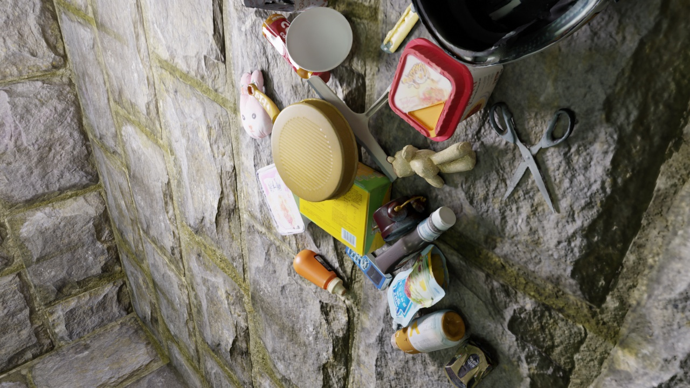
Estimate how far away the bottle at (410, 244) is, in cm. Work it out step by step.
Opposite edges: (379, 268), (453, 210)
Actual size across the view ≈ 16.7 cm
Size in pixels = √((453 - 379)² + (268 - 210)²) = 94 px
Focal length ≈ 490 px
Depth = focal length × actual size / size in pixels = 490 × 16.7 / 94 = 87.1 cm
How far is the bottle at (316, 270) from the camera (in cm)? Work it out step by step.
Opposite edges: (294, 258), (346, 290)
Actual size across the view ≈ 14.8 cm
Size in pixels = √((346 - 294)² + (290 - 258)²) = 61 px
Depth = focal length × actual size / size in pixels = 490 × 14.8 / 61 = 118.9 cm
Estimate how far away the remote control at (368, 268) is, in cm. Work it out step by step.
Opposite edges: (346, 246), (385, 288)
Actual size across the view ≈ 12.5 cm
Size in pixels = √((385 - 346)² + (288 - 246)²) = 57 px
Depth = focal length × actual size / size in pixels = 490 × 12.5 / 57 = 107.5 cm
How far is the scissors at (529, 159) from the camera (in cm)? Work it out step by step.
Opposite edges: (558, 110), (558, 213)
Actual size across the view ≈ 14.4 cm
Size in pixels = 213 - 110 = 103 px
Depth = focal length × actual size / size in pixels = 490 × 14.4 / 103 = 68.5 cm
